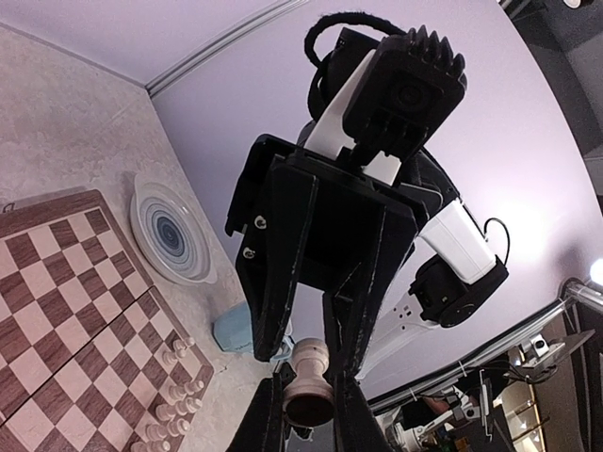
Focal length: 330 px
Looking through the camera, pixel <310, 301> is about 79.4 cm away.
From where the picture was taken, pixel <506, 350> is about 72.9 cm away.
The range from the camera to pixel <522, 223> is 69.4 cm.
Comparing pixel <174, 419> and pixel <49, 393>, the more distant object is pixel <174, 419>.
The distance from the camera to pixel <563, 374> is 319.7 cm.
